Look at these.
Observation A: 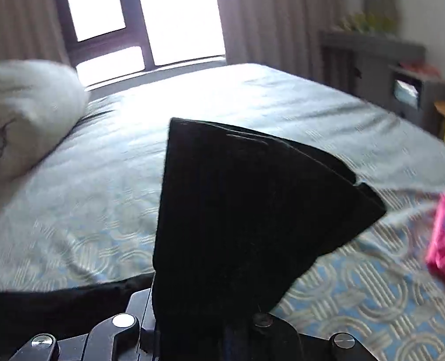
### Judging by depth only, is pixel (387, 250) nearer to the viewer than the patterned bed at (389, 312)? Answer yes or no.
no

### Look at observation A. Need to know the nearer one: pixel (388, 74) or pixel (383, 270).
pixel (383, 270)

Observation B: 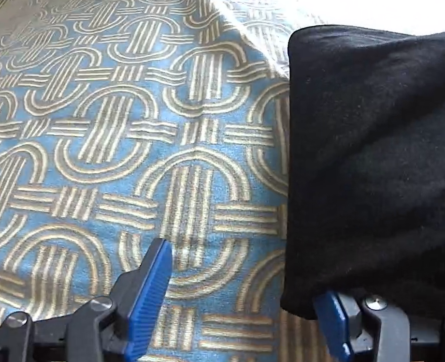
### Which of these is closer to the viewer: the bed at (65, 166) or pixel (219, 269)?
pixel (219, 269)

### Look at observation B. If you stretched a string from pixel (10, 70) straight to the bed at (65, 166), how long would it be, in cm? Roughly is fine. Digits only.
17

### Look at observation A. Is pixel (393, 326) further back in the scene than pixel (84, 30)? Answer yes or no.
no

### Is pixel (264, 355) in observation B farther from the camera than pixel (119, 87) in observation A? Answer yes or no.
no

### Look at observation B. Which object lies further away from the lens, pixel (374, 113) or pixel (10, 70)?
pixel (10, 70)

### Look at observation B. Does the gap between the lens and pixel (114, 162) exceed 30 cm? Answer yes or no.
no

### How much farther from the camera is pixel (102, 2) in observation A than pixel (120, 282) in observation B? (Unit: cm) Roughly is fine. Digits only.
159

